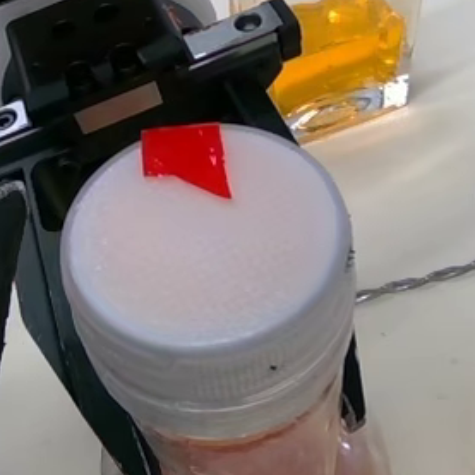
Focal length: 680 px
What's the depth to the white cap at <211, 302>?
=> About 7.7 cm from the camera.
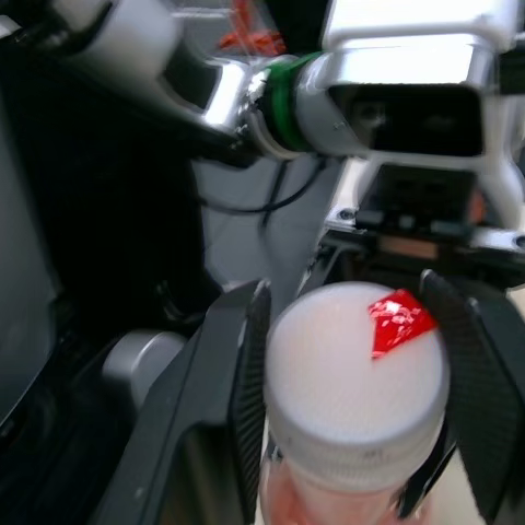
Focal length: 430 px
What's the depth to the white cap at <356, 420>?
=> About 7.8 cm from the camera.
